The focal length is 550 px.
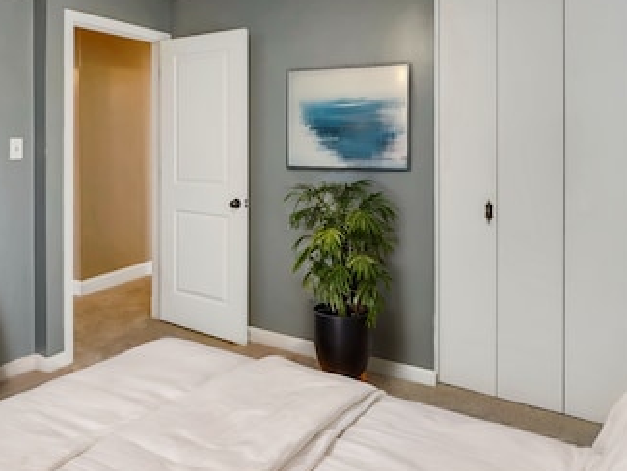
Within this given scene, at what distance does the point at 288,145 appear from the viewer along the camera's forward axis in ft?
12.1

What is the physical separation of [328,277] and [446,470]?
5.79 feet

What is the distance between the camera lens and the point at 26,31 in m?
3.08

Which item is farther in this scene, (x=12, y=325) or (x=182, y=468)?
(x=12, y=325)

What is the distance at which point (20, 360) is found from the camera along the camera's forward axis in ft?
11.0

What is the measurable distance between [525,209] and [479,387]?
3.39 feet

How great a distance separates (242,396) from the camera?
180 centimetres

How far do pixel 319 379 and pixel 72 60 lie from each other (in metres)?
2.57

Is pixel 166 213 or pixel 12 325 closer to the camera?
pixel 12 325

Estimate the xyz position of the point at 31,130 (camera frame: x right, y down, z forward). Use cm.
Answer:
(-174, -65, 322)

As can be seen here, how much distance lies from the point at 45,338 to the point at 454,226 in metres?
2.54

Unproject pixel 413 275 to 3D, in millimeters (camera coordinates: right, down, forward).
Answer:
(579, 210, 3416)

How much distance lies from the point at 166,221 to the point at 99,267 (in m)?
1.48

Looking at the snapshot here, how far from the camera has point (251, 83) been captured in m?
3.78

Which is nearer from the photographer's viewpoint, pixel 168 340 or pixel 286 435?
pixel 286 435

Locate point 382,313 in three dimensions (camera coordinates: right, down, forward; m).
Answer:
(0.41, 0.45, 3.56)

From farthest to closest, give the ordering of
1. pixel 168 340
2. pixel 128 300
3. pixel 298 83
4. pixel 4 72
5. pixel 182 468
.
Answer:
1. pixel 128 300
2. pixel 298 83
3. pixel 4 72
4. pixel 168 340
5. pixel 182 468

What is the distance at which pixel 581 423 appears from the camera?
3078 mm

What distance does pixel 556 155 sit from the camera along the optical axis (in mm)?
2950

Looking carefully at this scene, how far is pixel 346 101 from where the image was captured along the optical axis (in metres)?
3.44

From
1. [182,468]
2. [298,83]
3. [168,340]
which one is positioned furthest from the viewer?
[298,83]

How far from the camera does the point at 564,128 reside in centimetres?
291

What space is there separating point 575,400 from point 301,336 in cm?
160
